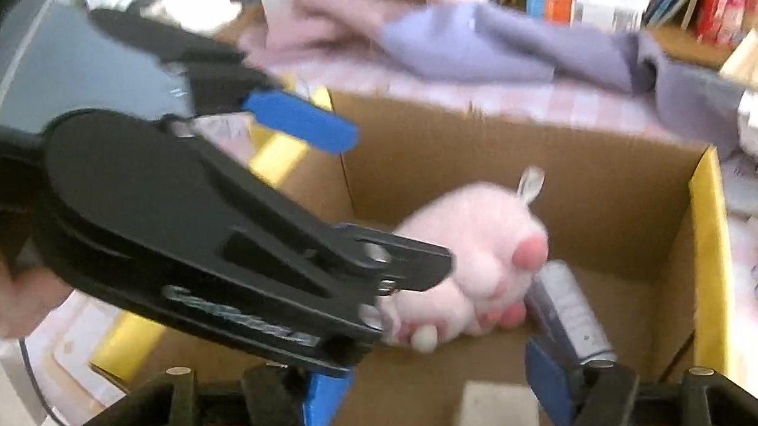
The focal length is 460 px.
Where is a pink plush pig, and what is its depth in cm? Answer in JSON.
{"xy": [485, 222], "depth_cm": 24.2}
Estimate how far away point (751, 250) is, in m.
0.310
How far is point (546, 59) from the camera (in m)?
0.483
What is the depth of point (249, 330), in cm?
9.0
